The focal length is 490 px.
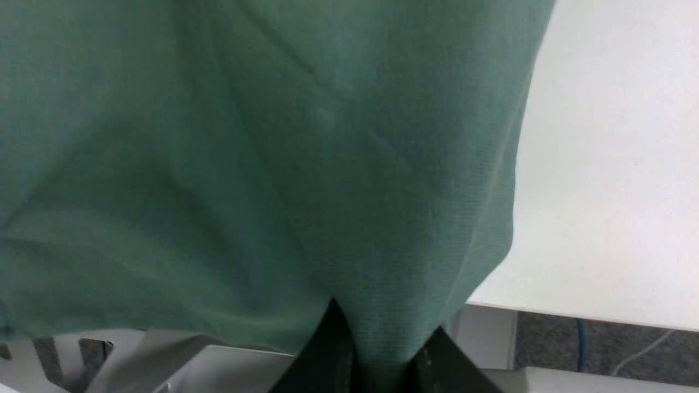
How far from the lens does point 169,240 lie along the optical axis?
6.98 inches

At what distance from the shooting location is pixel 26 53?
0.180 meters

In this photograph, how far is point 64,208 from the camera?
181mm

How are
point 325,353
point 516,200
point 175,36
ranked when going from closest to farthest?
point 325,353 → point 175,36 → point 516,200

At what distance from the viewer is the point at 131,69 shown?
0.177 metres

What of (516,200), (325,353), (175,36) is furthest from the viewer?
(516,200)

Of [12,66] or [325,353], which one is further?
[12,66]

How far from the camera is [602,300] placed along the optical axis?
22.4cm

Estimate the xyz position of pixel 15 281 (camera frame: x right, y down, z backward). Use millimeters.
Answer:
(-128, 28, -185)

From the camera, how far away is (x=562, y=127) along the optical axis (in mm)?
209

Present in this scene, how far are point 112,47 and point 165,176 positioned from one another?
0.050m

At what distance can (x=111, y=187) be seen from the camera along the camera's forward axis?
0.180 m

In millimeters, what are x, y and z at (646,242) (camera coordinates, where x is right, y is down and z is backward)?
(123, 16, -214)

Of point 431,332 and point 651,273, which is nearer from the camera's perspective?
point 431,332

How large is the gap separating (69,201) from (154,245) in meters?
0.036

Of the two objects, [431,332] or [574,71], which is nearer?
[431,332]

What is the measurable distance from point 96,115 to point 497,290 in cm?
18.5

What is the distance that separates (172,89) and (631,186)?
0.608 ft

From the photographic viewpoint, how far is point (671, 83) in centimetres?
19.5

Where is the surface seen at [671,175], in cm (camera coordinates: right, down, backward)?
(12.7, -1.2, -20.4)

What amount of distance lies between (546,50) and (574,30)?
0.040 feet

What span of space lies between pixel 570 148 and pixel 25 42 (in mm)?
216

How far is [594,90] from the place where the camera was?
0.202 m
